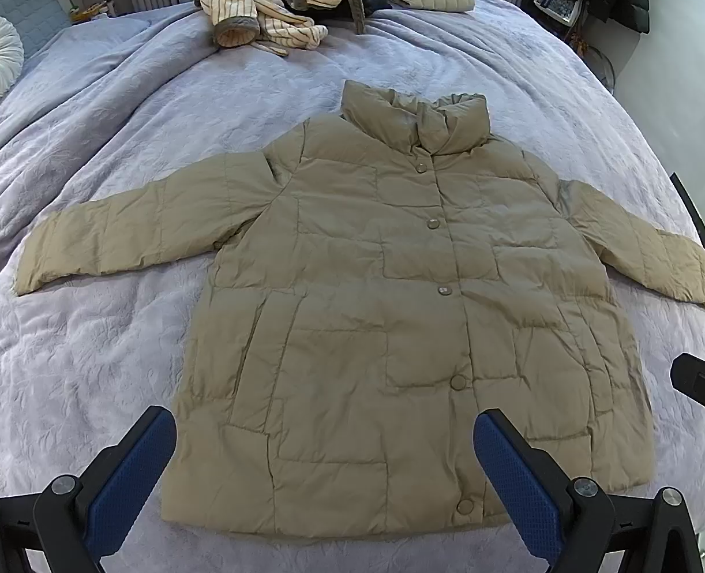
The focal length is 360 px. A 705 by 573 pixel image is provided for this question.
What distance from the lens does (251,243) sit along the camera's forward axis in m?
0.43

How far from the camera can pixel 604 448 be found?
0.976ft

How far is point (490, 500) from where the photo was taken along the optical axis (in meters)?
0.27

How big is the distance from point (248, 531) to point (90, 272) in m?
0.41

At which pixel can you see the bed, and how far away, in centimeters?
(31, 375), 33.7 centimeters

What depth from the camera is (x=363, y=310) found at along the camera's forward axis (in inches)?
15.02

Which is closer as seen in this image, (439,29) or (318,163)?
(318,163)

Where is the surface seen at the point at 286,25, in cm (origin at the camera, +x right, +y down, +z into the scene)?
(-15.2, -67.8, 72.6)

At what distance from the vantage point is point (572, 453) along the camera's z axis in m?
0.29

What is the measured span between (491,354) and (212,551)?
35.4 centimetres

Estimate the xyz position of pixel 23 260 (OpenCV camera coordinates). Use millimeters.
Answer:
(-546, -54, 404)

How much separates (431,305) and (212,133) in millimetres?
498

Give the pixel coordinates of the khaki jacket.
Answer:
(394, 329)

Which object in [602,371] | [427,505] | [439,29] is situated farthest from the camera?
[439,29]

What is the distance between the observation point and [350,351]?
1.173 ft

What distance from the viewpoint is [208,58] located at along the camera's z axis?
729 millimetres

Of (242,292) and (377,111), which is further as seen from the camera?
(377,111)

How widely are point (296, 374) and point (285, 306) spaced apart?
81mm

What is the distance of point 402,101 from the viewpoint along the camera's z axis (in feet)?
1.80
